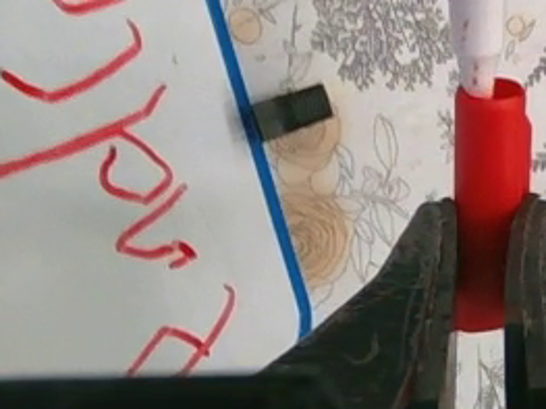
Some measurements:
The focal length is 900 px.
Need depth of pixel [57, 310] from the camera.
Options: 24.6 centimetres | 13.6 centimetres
24.6 centimetres
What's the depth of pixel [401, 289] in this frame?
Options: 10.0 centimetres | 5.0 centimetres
10.0 centimetres
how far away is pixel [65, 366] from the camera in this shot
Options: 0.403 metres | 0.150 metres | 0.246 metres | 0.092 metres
0.246 metres
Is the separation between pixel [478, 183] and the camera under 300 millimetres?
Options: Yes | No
Yes
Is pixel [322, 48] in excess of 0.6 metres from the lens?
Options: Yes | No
No
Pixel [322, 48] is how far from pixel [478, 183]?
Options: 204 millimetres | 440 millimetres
204 millimetres
